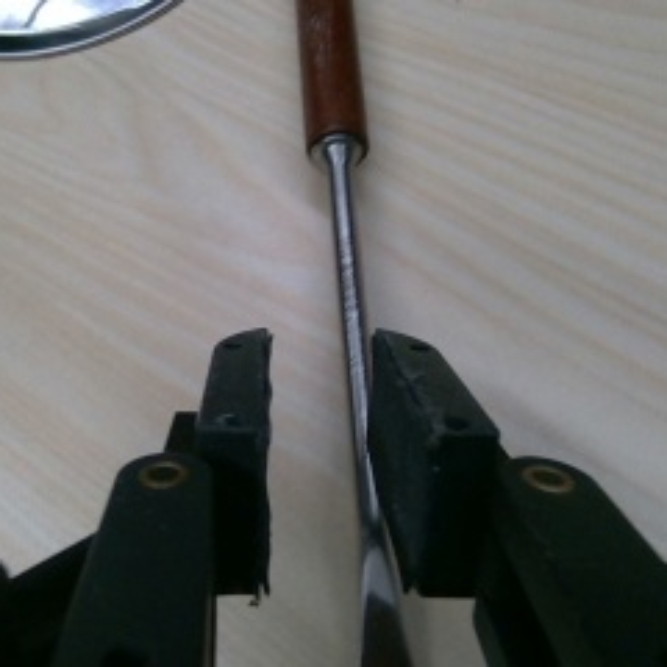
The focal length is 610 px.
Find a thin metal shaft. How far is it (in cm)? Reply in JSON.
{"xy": [384, 604], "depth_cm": 10.1}
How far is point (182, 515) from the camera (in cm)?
6.3
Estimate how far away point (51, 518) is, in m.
0.15
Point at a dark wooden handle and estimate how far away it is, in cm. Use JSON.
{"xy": [332, 87], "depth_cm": 16.6}
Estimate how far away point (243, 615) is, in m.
0.13
